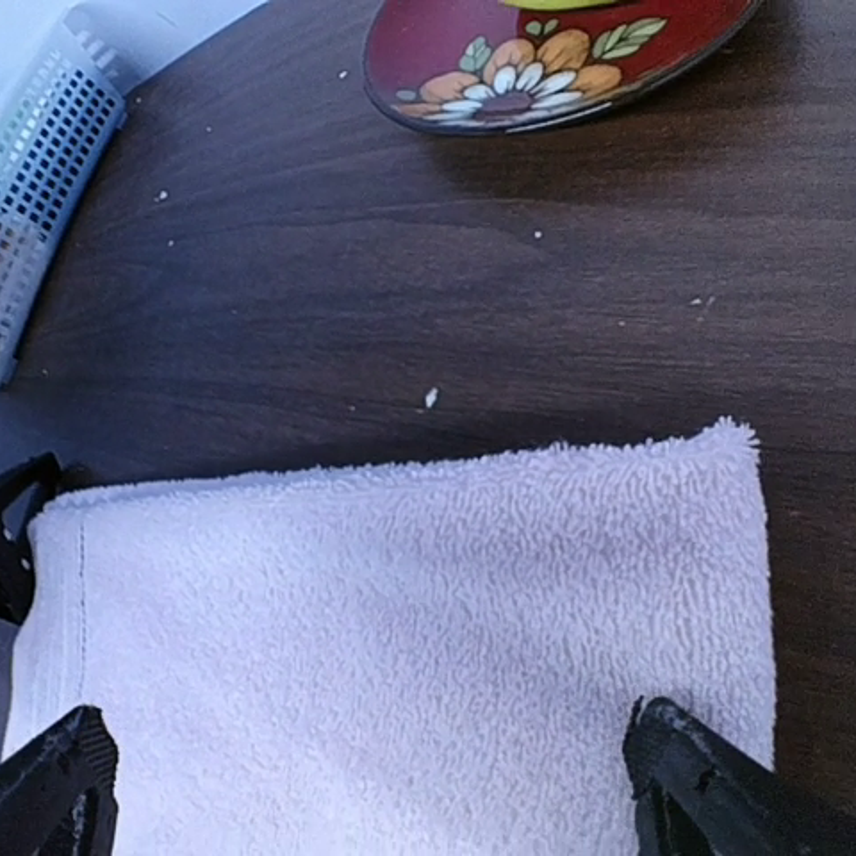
**How far from the tips of my gripper is the towel at (377, 660)?
[A] 11 cm
[B] 1 cm
[C] 5 cm
[D] 2 cm**
C

**Left/right offset of the plate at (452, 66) with respect to the end effector?
[A] left: 3 cm
[B] right: 3 cm**
B

**After a 7 cm push forward along its pointing axis, is the end effector still shy of the plate?
[A] Yes
[B] No**
A

**How much higher or lower than the tool line is the plate, as seen by the wrist camera?
[A] down: 13 cm
[B] up: 13 cm**
B

